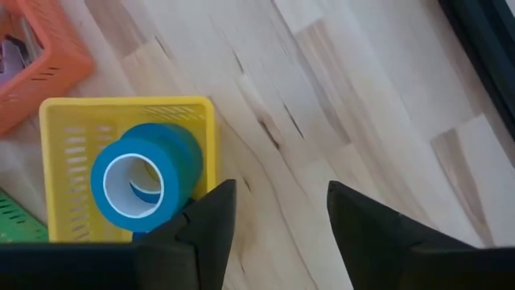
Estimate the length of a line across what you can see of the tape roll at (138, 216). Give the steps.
Real span ≈ 6.6 cm
Opposite edges: (101, 212), (181, 148)
Span in pixels = √((181 - 101)² + (212 - 148)²) = 102 px
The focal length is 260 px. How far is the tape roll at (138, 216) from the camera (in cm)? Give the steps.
Distance = focal length × real span / span in pixels = 260 × 6.6 / 102 = 16.8 cm
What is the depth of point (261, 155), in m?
0.205
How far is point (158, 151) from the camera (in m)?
0.161
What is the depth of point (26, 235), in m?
0.211
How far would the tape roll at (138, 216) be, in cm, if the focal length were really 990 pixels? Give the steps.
Distance = focal length × real span / span in pixels = 990 × 6.6 / 102 = 64.1 cm
